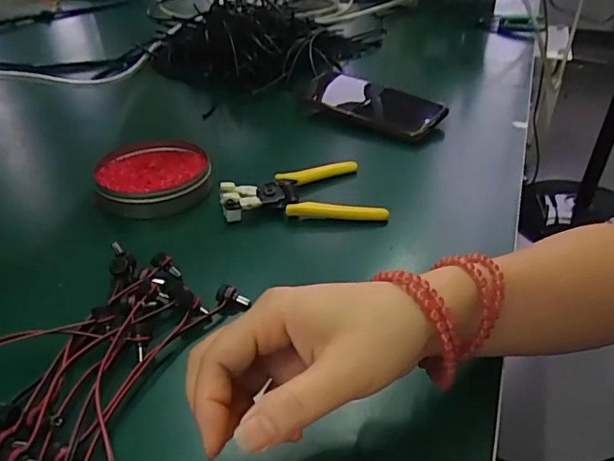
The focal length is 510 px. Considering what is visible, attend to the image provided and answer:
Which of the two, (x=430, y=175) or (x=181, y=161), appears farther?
(x=430, y=175)

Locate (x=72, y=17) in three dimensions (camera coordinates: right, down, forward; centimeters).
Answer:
(-48.2, -43.4, 108.2)

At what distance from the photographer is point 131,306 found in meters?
0.332

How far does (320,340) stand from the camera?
20.8 cm

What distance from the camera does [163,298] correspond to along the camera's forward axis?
339 millimetres

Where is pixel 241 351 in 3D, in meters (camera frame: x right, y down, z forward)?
(-0.026, 0.049, 0.204)

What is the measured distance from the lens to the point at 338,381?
19.5cm

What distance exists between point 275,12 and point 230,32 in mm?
66

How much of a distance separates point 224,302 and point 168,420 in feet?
0.279

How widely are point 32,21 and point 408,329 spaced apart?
1.125 m

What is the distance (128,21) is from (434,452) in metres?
1.057

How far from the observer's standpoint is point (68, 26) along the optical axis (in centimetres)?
107.1

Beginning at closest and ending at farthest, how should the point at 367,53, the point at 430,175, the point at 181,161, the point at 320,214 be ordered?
the point at 320,214
the point at 181,161
the point at 367,53
the point at 430,175

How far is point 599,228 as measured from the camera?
317mm

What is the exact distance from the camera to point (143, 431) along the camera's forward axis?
0.272 m

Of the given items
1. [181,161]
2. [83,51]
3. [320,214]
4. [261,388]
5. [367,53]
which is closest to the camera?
[261,388]

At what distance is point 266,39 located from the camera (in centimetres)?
70.9

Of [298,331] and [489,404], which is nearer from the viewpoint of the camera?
[298,331]

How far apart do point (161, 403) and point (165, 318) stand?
6.5 cm

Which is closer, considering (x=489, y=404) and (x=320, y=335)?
(x=320, y=335)

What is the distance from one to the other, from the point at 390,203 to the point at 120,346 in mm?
1143

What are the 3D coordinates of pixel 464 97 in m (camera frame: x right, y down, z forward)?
(0.350, -0.293, 1.157)

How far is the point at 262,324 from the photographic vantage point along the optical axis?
0.207 meters
